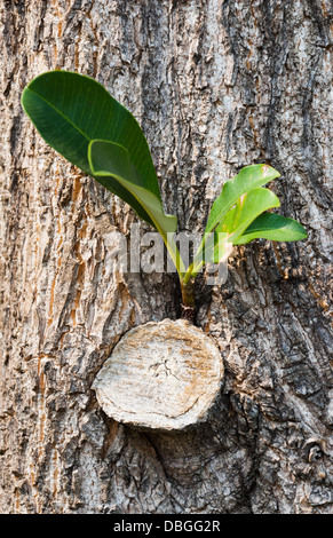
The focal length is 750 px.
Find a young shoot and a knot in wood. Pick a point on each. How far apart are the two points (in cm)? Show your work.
Young shoot: at (136, 176), depth ≈ 45.5 cm
Knot in wood: at (160, 376), depth ≈ 49.1 cm
Gap in the image plane ≈ 12.6 cm
Depth gap = 49.1 − 45.5 = 3.6 cm
Total distance = √(gap in the image plane² + depth gap²) = √(12.6² + 3.6²) = 13.1 cm
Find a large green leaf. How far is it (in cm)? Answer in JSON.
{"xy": [86, 123], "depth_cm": 45.0}
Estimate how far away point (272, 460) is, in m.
0.494
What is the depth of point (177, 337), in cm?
49.7
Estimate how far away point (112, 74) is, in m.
0.520
